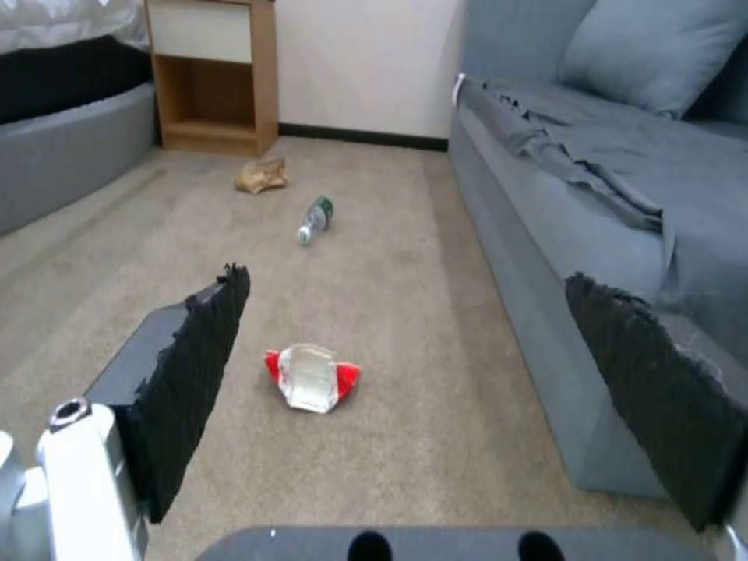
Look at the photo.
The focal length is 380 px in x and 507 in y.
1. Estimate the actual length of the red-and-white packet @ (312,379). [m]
0.145m.
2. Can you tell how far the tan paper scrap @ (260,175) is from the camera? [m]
1.283m.
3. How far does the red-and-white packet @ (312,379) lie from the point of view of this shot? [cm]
61.3cm.
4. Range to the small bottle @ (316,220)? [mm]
1055mm.
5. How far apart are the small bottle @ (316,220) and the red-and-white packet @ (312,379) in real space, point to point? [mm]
510mm.
